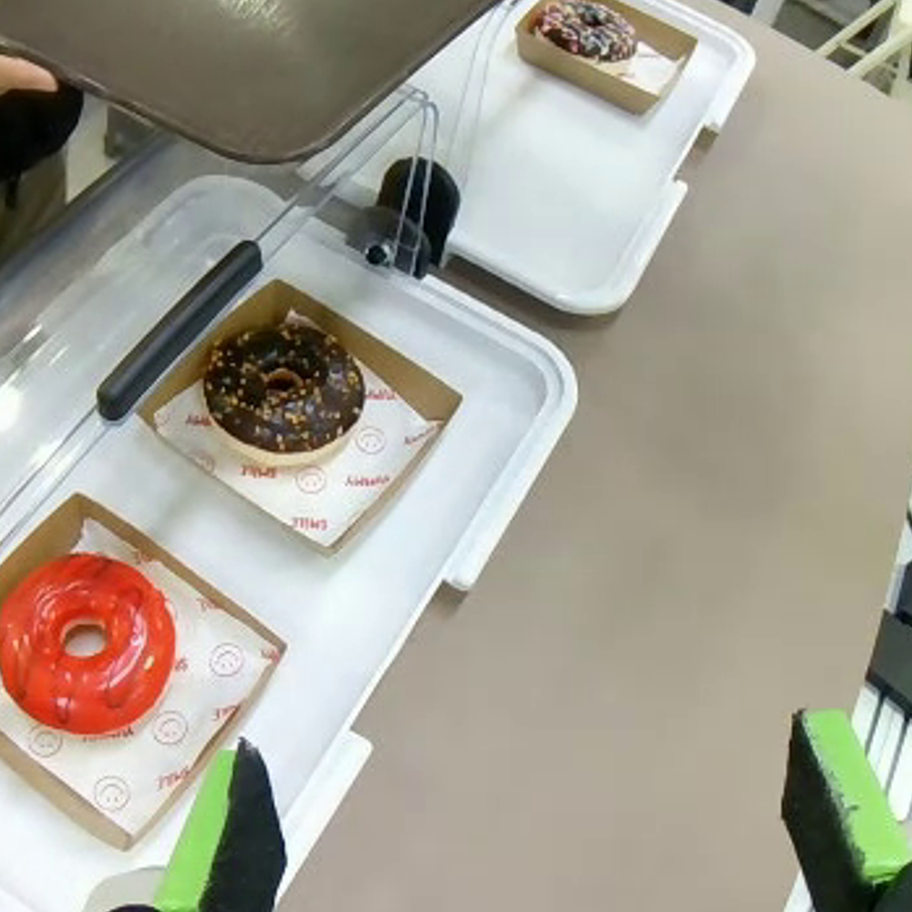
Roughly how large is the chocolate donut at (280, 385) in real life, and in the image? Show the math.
True span ≈ 9.1 cm
Edge pixels: (205, 394), (364, 394)
Span in pixels = 364 - 205 = 159 px
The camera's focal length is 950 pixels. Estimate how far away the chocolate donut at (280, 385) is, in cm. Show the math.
Depth = focal length · true span / span in pixels = 950 · 9.1 / 159 = 54.4 cm
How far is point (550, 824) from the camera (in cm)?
47.1
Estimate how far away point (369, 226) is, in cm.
57.4
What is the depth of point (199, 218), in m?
0.400
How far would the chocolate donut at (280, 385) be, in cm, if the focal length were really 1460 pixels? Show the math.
Depth = focal length · true span / span in pixels = 1460 · 9.1 / 159 = 83.6 cm
